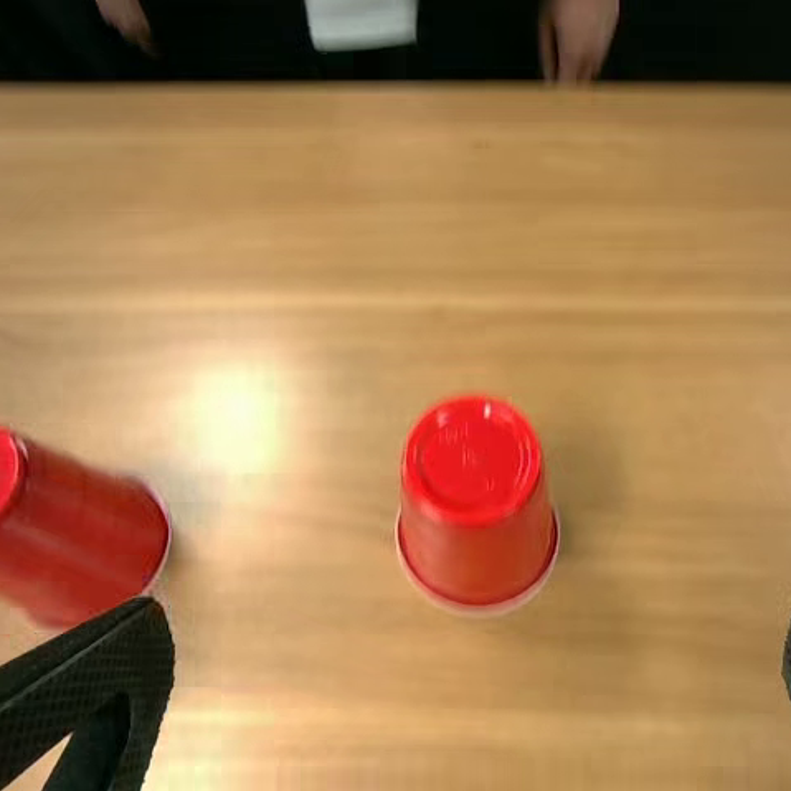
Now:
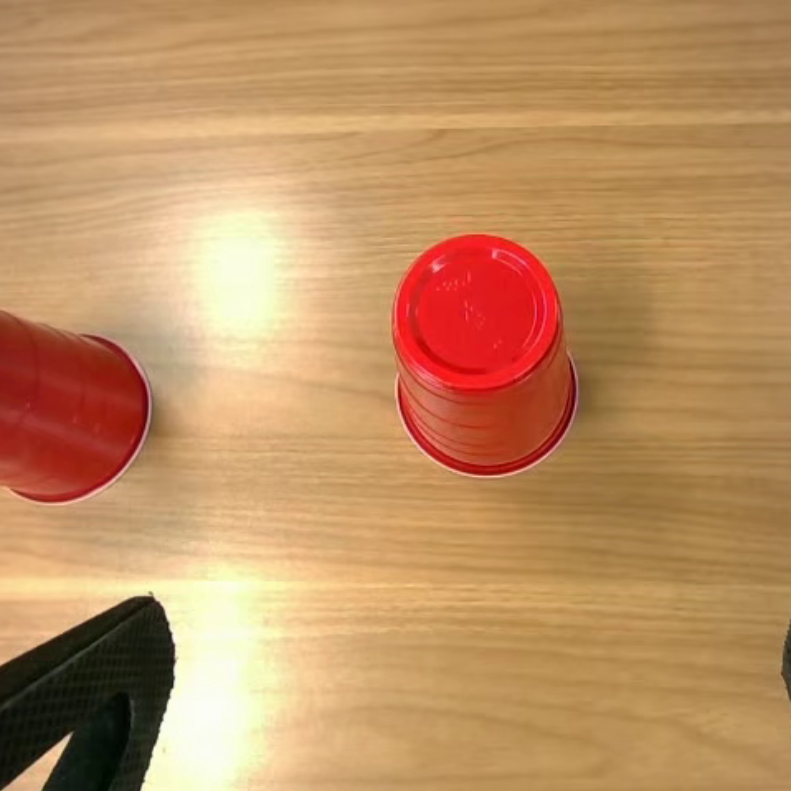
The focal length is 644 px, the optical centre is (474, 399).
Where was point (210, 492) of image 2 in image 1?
[216, 623]
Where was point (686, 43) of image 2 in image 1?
[642, 247]
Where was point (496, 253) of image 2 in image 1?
[489, 410]
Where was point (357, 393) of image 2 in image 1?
[359, 532]
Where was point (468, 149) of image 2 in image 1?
[463, 325]
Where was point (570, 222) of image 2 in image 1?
[550, 386]
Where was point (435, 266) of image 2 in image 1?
[438, 419]
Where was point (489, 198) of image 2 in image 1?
[481, 366]
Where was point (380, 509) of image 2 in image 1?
[376, 642]
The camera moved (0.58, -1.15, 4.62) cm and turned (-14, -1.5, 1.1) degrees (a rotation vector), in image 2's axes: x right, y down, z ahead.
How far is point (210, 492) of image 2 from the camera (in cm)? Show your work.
Match in image 1: (216, 623)
Lens distortion: small
Without the rotation = (216, 623) rotated by (14, 1.5, -1.1) degrees = (251, 460)
Shift in x = 251 - 210 = 41 px
Pixels from centre = 251 - 474 = -223 px
Depth = (focal length × move right - pixels from centre × move ahead) / shift = (644 × 0.58 - (-223) × 4.62) / 41 = (373.52 - (-1030.26)) / 41 = 1403.78 / 41 = 34.2 cm
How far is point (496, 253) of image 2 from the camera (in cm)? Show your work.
Match in image 1: (489, 410)
Lens distortion: small
Without the rotation = (489, 410) rotated by (14, 1.5, -1.1) degrees = (505, 250)
Shift in x = 505 - 496 = 9 px, too small to triangulate
Depth ≈ 24.3 cm
